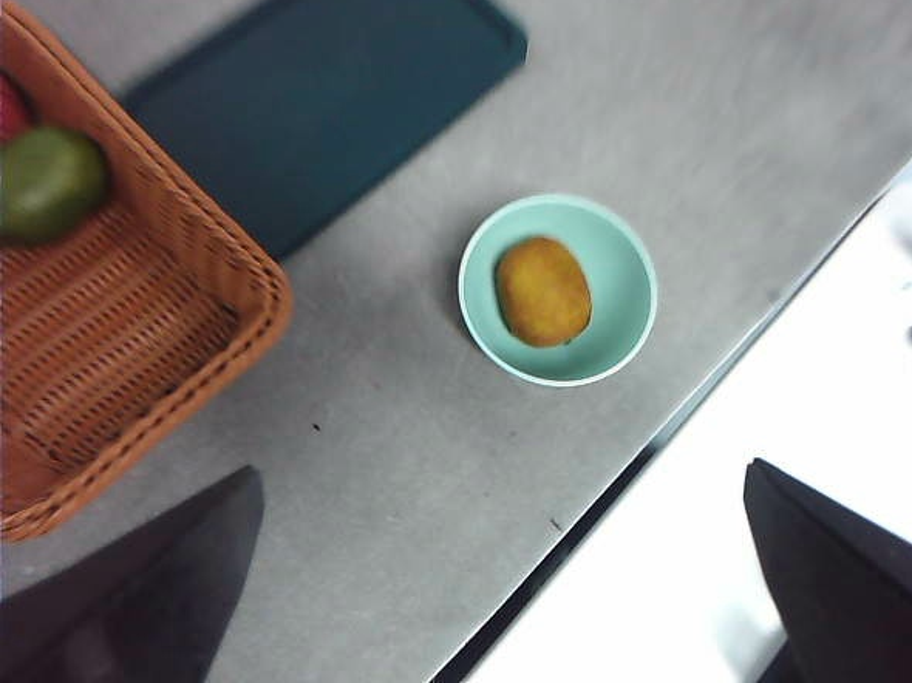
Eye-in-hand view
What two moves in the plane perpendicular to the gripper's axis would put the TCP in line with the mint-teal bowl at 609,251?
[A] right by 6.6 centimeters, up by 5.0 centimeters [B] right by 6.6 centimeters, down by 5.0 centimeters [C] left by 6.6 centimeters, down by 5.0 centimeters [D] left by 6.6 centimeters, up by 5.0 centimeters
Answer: [B]
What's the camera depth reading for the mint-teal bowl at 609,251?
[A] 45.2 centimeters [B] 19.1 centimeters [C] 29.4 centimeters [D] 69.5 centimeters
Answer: [A]
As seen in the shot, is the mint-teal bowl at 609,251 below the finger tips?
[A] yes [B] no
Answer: [B]
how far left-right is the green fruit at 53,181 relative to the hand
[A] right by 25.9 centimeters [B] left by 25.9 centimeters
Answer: [B]
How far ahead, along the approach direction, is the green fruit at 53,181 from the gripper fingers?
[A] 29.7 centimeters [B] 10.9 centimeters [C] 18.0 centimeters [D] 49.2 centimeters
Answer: [A]
